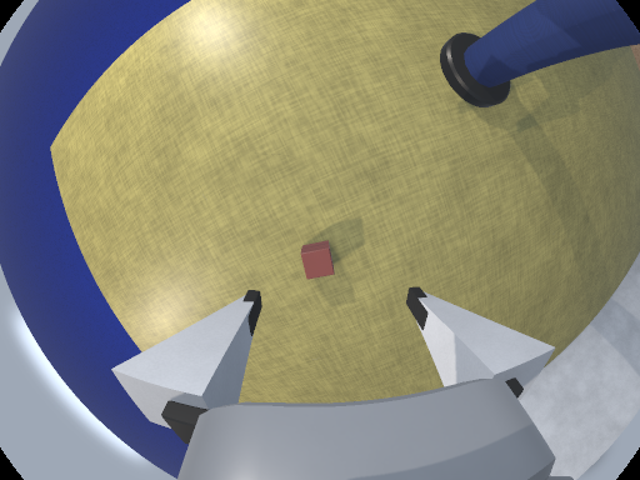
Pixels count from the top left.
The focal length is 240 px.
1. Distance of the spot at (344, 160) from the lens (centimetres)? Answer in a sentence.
The distance from the camera to the spot at (344, 160) is 21.2 centimetres.
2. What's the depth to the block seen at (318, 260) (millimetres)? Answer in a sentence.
The estimated depth of the block seen at (318, 260) from the camera is 210 millimetres.
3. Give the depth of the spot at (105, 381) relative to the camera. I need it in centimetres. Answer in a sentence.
Along the camera's viewing axis, the spot at (105, 381) is 134.9 centimetres out.
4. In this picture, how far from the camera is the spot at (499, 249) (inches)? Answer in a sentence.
The spot at (499, 249) is at a depth of 9.3 inches.
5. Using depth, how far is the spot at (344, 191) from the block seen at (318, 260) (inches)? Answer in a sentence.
The real-world distance between the spot at (344, 191) and the block seen at (318, 260) is approximately 2.7 inches.
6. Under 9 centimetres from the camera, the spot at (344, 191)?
No.
